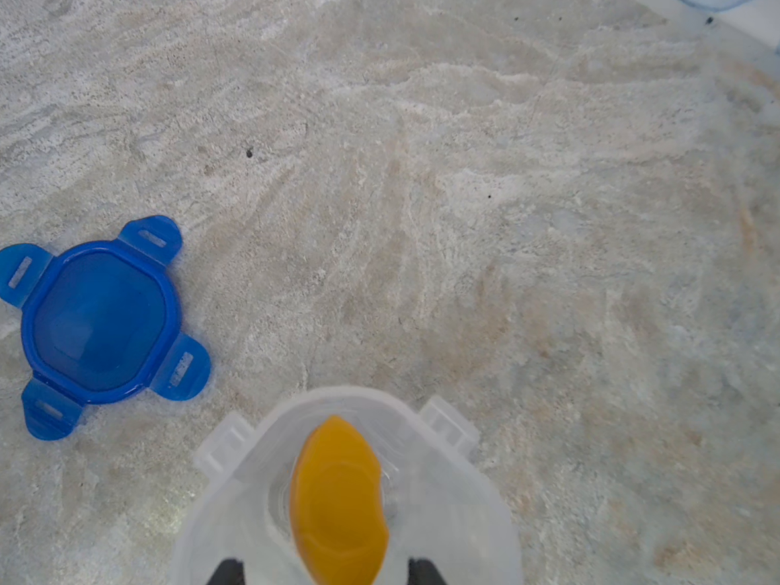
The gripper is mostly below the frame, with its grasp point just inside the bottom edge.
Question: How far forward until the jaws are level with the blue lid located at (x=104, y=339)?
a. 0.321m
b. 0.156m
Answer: b. 0.156m

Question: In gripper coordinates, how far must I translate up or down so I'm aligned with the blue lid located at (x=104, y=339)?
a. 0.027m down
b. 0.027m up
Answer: a. 0.027m down

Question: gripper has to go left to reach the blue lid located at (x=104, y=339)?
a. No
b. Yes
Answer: b. Yes

